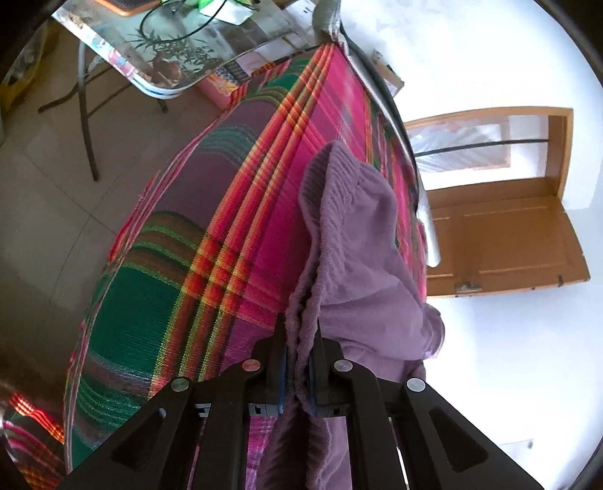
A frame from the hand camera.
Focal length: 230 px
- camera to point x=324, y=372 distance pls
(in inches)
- About 2.9 inches from the camera.
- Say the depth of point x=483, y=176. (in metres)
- Point x=483, y=176 sits about 1.490 metres away.
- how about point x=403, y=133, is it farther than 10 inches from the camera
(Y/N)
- Y
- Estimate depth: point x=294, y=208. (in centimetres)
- I'd say 14.7 centimetres.
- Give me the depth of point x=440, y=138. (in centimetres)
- Close to 137.1 centimetres.
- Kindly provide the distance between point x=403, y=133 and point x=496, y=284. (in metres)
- About 1.245 metres.
